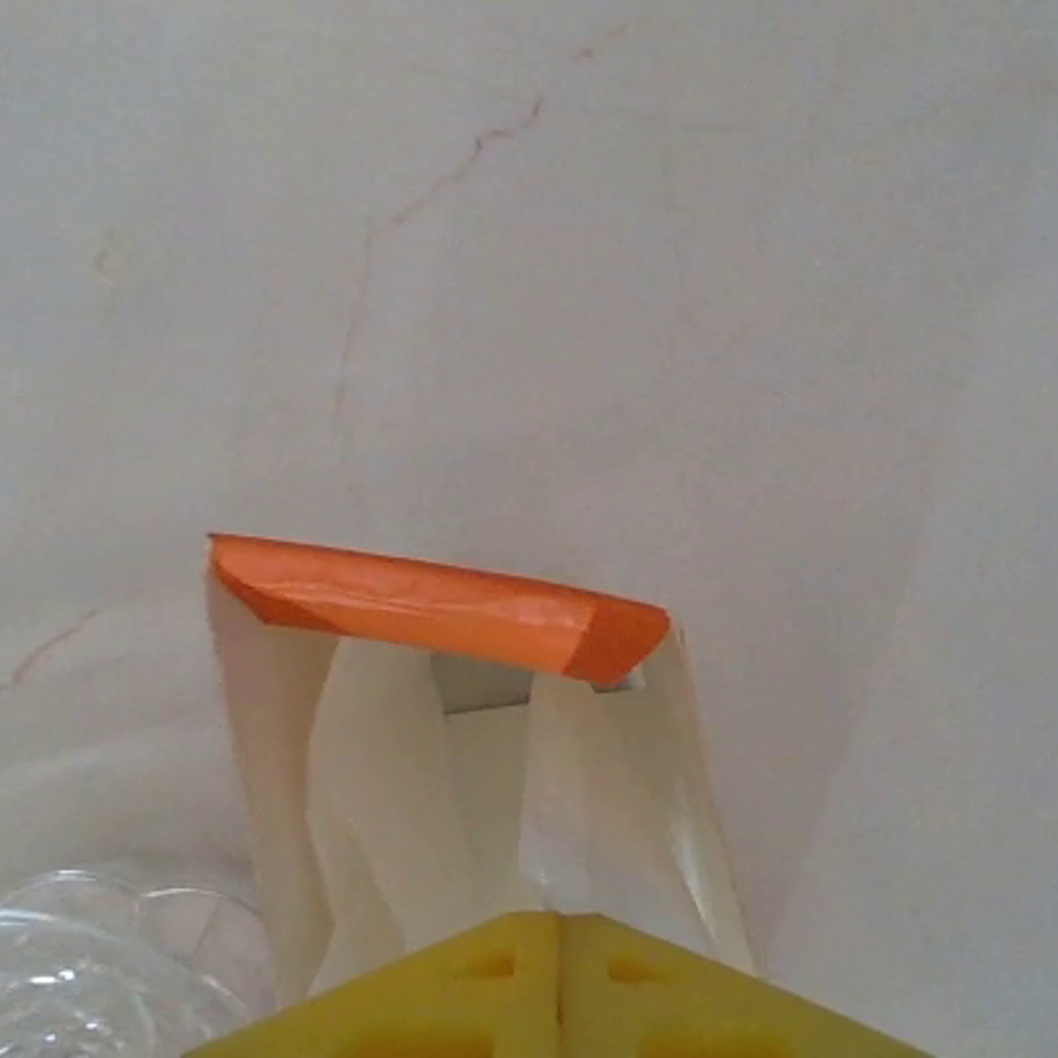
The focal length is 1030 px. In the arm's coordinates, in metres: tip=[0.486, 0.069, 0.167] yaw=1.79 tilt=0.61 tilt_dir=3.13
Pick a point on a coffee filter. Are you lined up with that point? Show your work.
Coffee filter: pixel (405, 803)
Spot straight below the gripper: (459, 824)
Offset right in the image ≈ -0.012 m
Offset up in the image ≈ 0.005 m
Image right, in the arm's axes = (cos(yaw), sin(yaw)) = (cos(1.79), sin(1.79)) = (-0.217, 0.976)
Image up, in the arm's axes = (-sin(yaw), cos(yaw)) = (-0.976, -0.217)
Move = offset right × image right + offset up × image up = -0.012 × (-0.217, 0.976) + 0.005 × (-0.976, -0.217) = (-0.002, -0.013) m
Target = tip + move = (0.486, 0.069) + (-0.002, -0.013) = (0.484, 0.056) m
Length of the move = √((-0.002)² + (-0.013)²) = 0.013 m
Lined up (within 0.02 m)? 0.013 < 0.02, so yes
